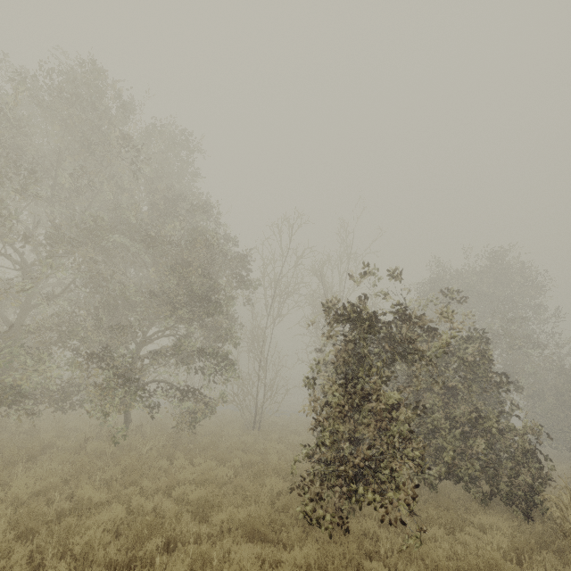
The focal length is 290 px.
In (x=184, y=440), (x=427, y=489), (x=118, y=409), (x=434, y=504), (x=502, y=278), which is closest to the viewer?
(x=434, y=504)

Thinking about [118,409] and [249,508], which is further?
[118,409]

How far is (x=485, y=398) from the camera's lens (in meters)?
11.3

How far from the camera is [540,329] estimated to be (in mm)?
20391

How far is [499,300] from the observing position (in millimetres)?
19609

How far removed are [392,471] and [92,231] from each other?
12.0m

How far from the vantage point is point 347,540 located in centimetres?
523

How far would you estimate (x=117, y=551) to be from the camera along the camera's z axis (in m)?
4.66

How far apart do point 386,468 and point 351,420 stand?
1121 mm

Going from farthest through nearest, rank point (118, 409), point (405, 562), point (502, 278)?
point (502, 278), point (118, 409), point (405, 562)

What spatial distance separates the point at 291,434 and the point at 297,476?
6.89m

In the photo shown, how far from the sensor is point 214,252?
1523cm

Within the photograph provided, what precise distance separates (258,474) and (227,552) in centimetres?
381

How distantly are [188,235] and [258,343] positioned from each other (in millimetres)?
7661

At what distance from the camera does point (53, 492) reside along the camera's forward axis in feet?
21.5

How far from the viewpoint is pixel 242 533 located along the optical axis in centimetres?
567

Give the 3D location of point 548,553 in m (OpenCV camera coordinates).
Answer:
(5.51, 5.62, 5.98)

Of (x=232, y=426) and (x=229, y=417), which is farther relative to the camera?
(x=229, y=417)

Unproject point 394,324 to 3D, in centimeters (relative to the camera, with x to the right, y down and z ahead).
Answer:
(260, 92, 679)

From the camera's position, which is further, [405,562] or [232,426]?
[232,426]

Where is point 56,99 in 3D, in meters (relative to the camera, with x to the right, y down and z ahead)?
(-8.45, -6.87, 10.54)

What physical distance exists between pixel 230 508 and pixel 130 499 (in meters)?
2.58

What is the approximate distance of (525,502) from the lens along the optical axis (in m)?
8.01
